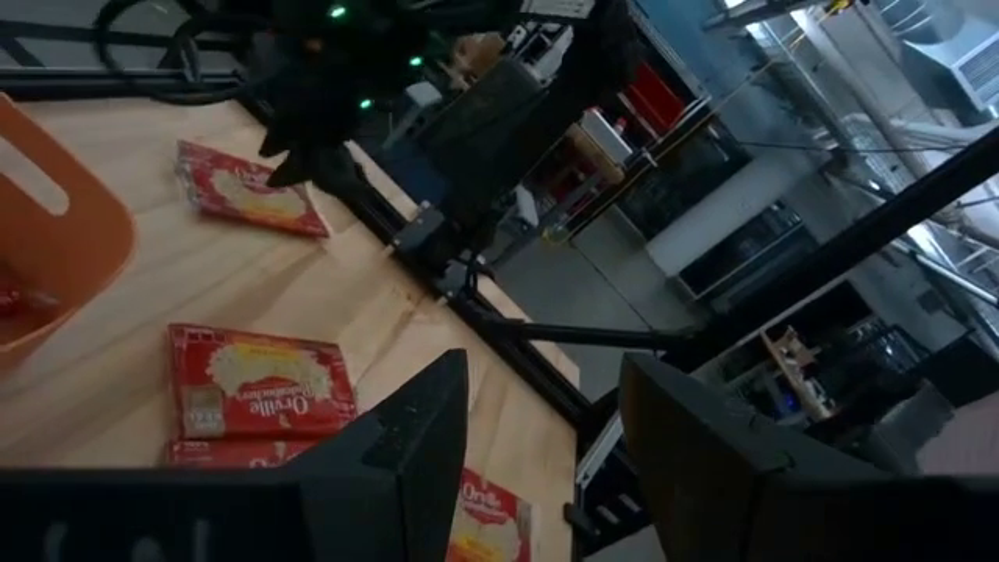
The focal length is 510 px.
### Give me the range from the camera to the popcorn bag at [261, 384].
That's 426 millimetres.

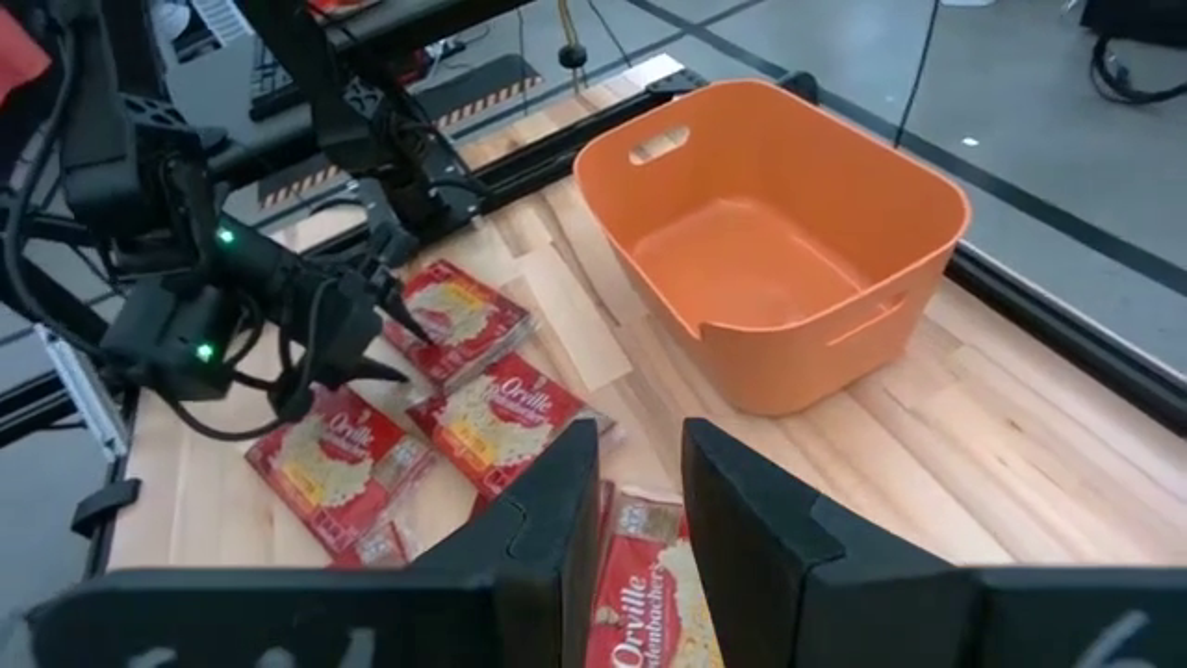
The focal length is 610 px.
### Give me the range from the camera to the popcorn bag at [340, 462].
That's 493 millimetres.

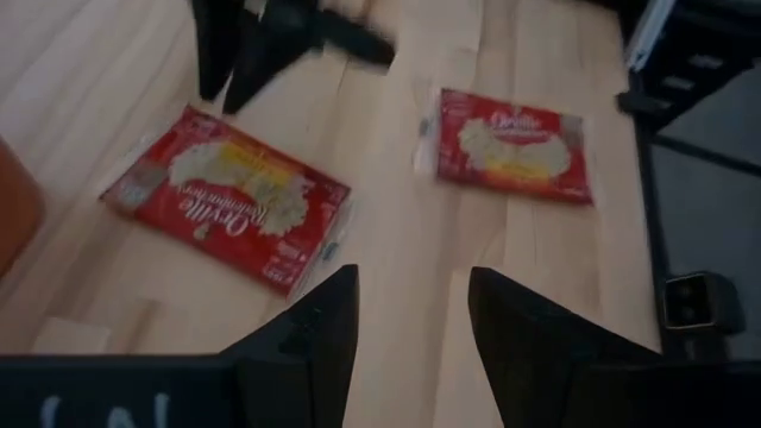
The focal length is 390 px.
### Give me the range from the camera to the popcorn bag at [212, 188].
That's 302 millimetres.

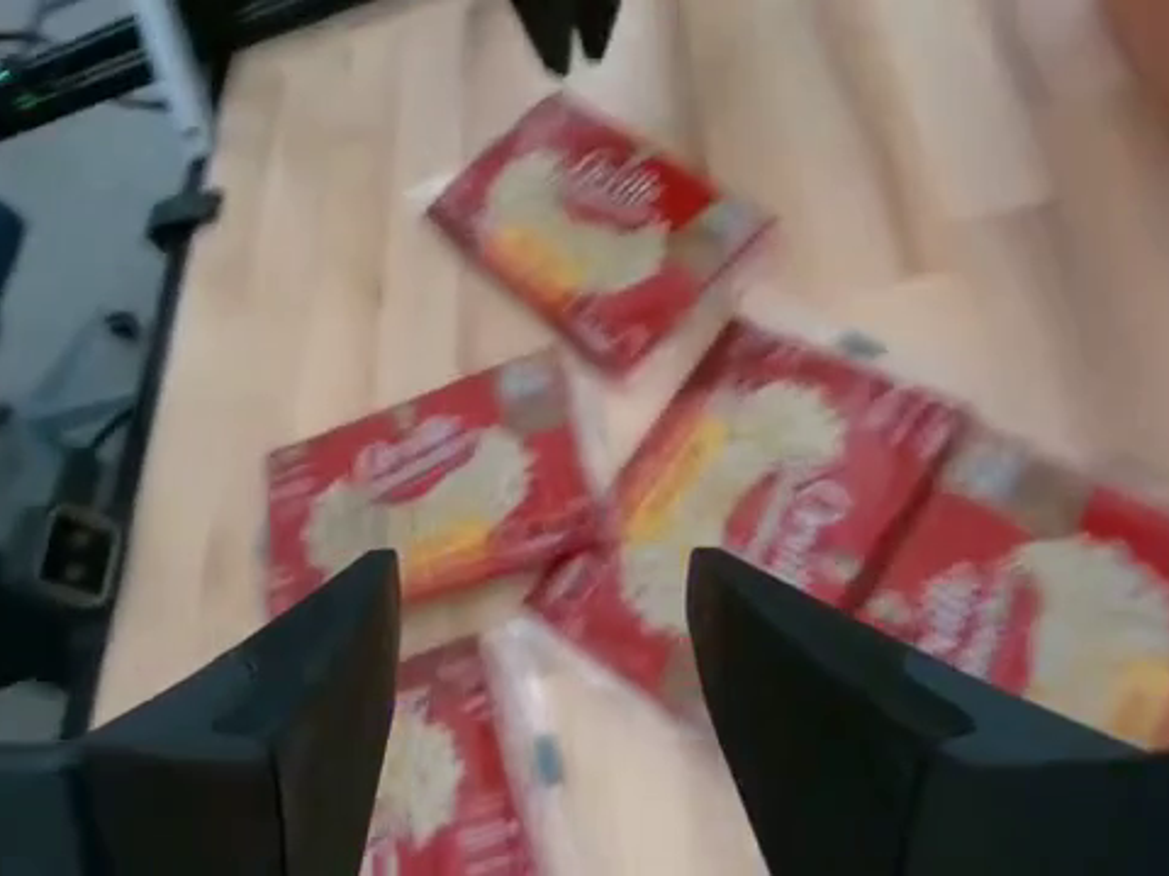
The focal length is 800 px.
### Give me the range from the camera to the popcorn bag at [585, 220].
That's 403 millimetres.

